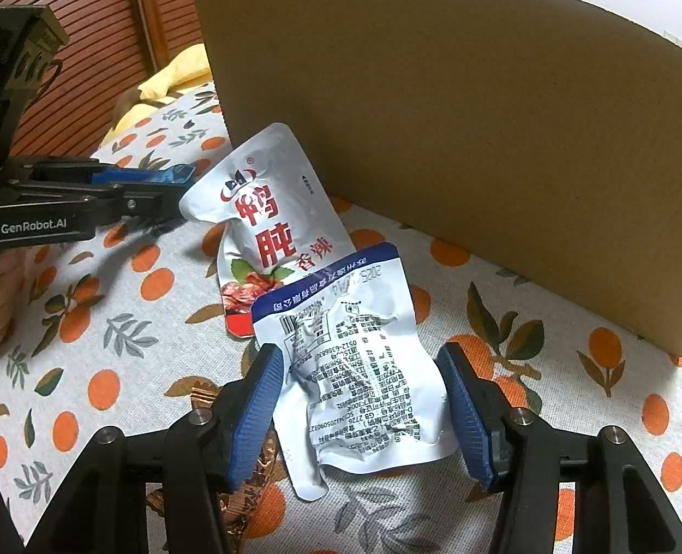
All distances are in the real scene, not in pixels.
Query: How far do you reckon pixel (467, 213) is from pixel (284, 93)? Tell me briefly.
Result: Straight-line distance, pixel (467, 213) to pixel (284, 93): 10.5 cm.
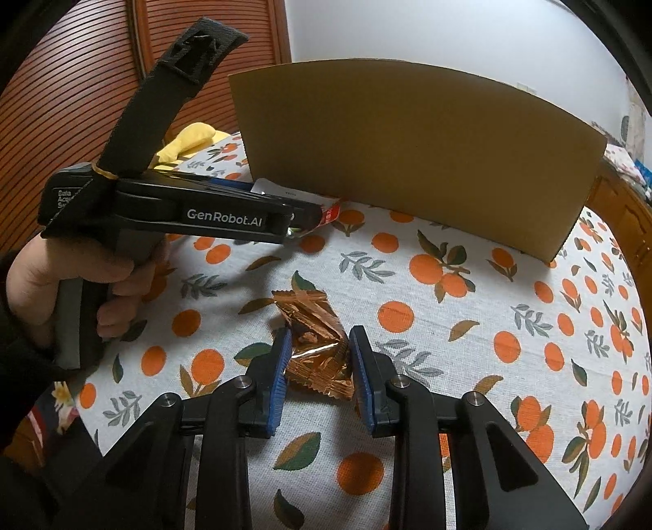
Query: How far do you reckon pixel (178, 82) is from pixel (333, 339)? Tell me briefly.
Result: Straight-line distance, pixel (178, 82) to pixel (333, 339): 14.0 cm.
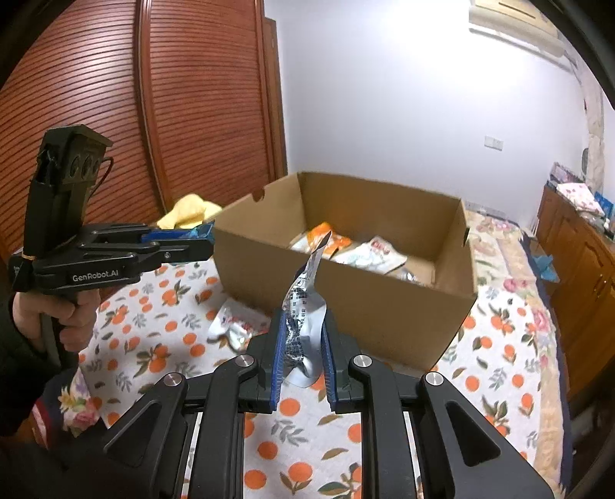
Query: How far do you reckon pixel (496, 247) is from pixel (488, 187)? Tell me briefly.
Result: Straight-line distance, pixel (496, 247) to pixel (488, 187): 105.7 cm.
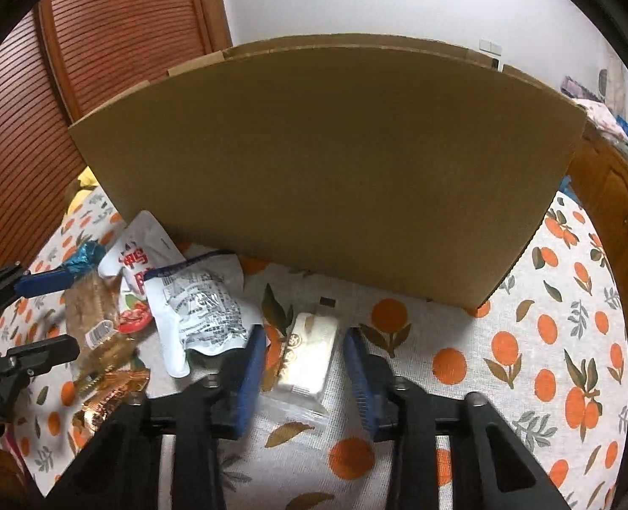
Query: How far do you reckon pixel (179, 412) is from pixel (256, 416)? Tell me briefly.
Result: Straight-line distance, pixel (179, 412) to pixel (256, 416): 5.9 cm.
